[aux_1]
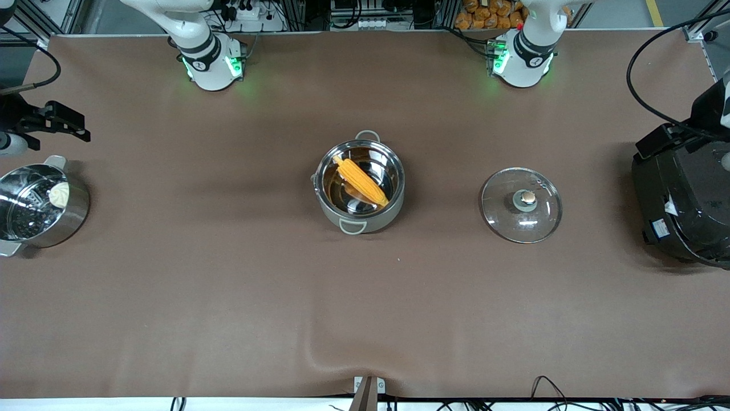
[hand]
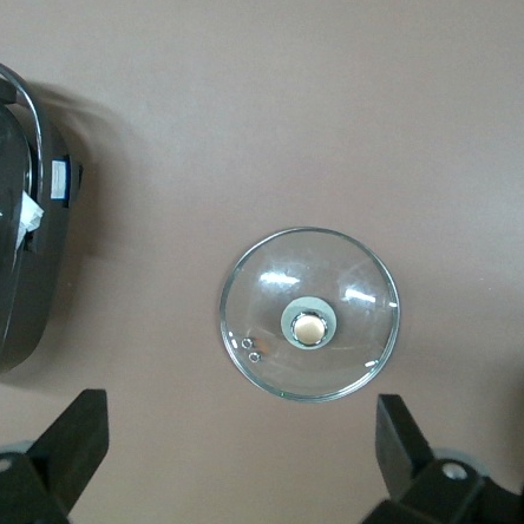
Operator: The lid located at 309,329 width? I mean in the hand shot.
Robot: 24.1 cm.
